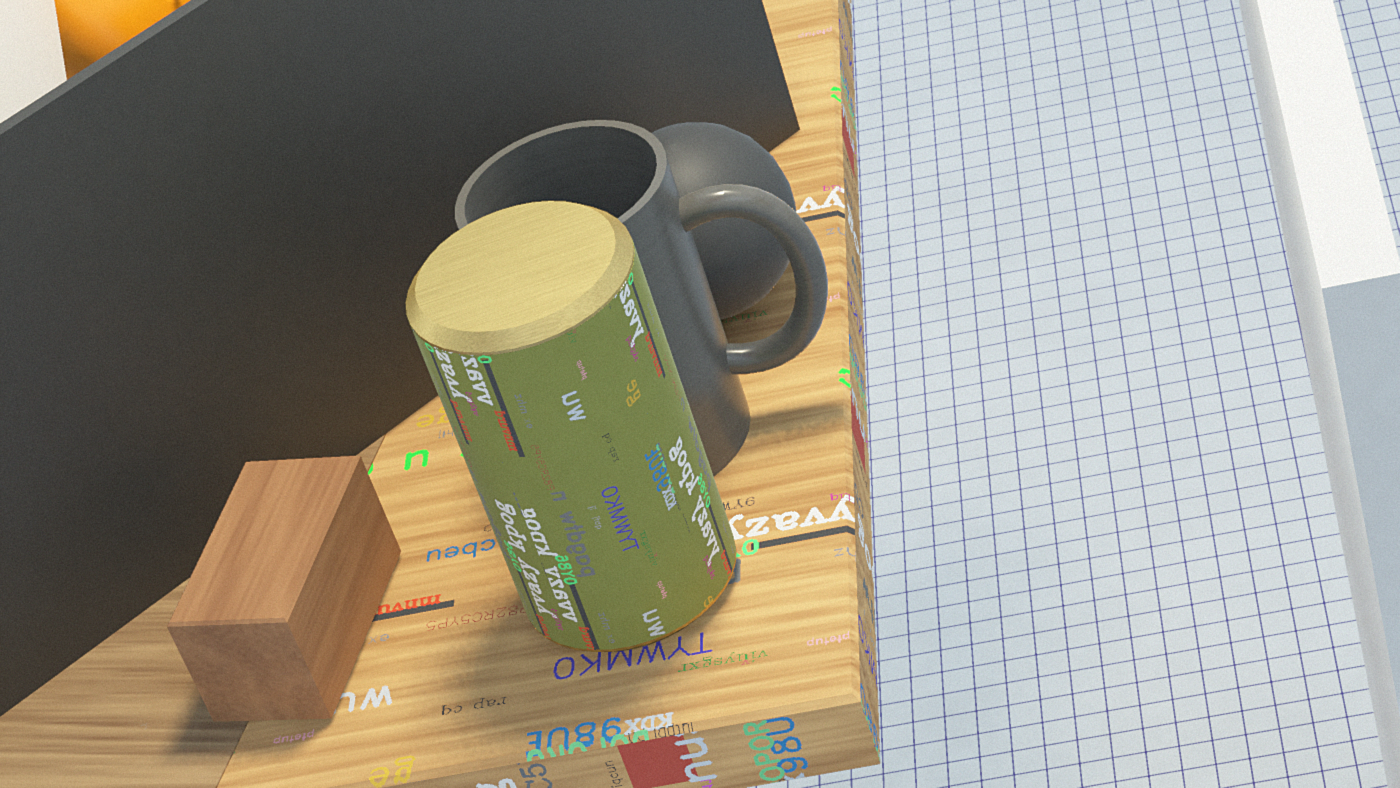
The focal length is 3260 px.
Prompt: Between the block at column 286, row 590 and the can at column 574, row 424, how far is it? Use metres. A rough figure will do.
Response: I'd say 0.11 meters.

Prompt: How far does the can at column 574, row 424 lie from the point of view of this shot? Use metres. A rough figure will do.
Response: Depth: 0.90 meters.

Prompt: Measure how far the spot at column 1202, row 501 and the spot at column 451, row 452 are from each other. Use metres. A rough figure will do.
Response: Close to 0.93 meters.

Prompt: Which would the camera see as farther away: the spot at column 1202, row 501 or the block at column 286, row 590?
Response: The spot at column 1202, row 501 is deeper.

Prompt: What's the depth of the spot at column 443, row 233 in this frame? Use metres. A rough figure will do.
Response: Roughly 1.05 meters.

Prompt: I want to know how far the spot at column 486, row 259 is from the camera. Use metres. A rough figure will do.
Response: About 0.91 meters.

